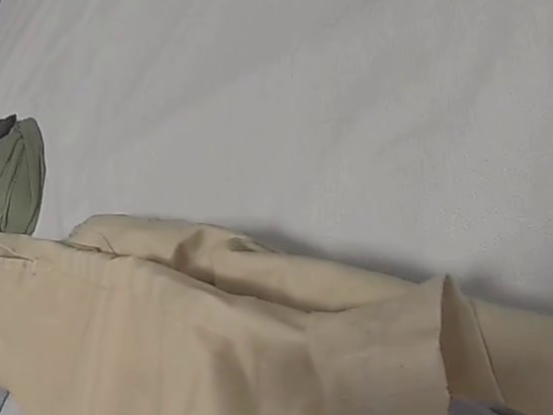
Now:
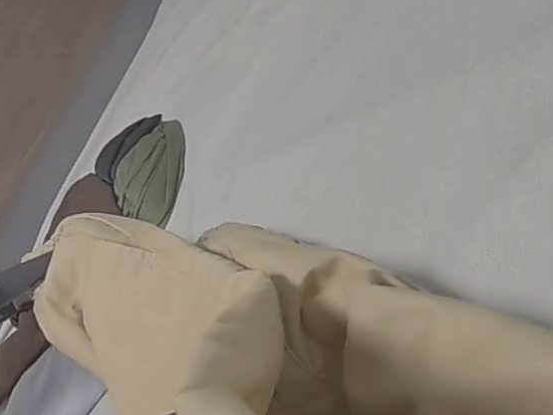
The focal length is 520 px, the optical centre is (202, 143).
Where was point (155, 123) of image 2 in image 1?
[10, 123]
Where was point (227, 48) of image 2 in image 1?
[72, 41]
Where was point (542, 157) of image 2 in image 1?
[362, 123]
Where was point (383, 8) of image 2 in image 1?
out of view
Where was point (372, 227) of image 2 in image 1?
[225, 201]
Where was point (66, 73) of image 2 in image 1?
out of view
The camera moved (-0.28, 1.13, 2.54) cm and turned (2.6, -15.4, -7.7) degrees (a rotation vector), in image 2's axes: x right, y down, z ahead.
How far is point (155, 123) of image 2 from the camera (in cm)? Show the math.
In image 1: (10, 123)
Lens distortion: too large to triangulate
Estimated depth ≈ 69.5 cm
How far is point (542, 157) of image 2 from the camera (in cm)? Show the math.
In image 1: (362, 123)
Lens distortion: too large to triangulate
Estimated depth ≈ 21.7 cm
